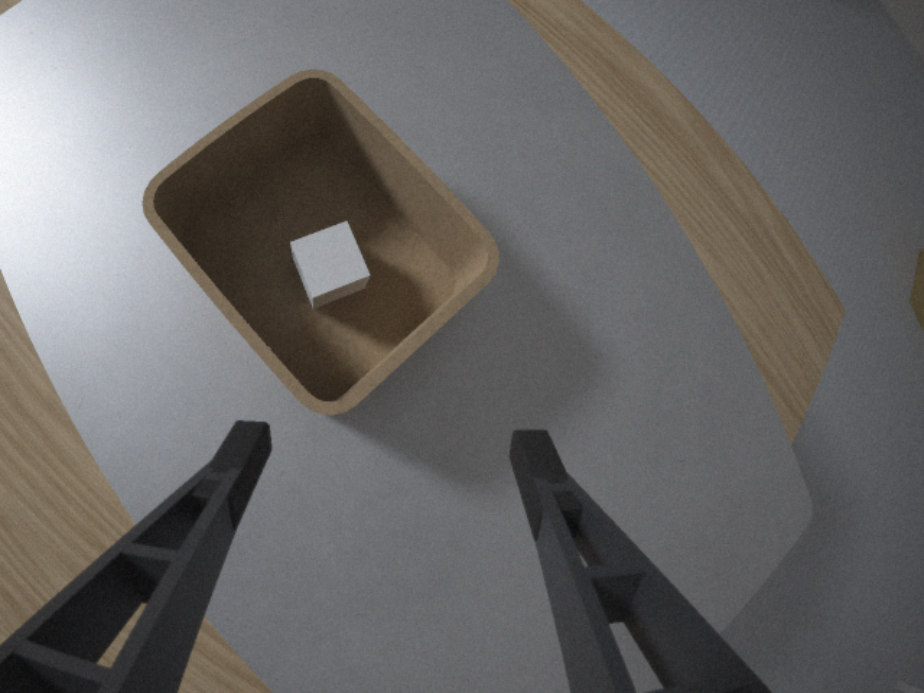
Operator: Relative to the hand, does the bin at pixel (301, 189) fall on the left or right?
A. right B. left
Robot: B. left
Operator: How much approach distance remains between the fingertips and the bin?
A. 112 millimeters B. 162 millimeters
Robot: B. 162 millimeters
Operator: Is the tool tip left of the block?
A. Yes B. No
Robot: B. No
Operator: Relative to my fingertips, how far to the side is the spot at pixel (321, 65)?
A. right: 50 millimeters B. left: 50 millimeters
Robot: B. left: 50 millimeters
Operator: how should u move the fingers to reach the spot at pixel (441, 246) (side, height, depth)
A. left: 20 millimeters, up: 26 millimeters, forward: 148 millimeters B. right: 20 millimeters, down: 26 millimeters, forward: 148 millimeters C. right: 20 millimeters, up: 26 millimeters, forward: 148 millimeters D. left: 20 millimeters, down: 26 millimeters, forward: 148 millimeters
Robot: C. right: 20 millimeters, up: 26 millimeters, forward: 148 millimeters
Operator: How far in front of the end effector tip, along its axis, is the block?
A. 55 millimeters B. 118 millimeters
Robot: B. 118 millimeters
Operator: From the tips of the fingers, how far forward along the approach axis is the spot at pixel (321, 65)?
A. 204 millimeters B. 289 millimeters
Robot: A. 204 millimeters
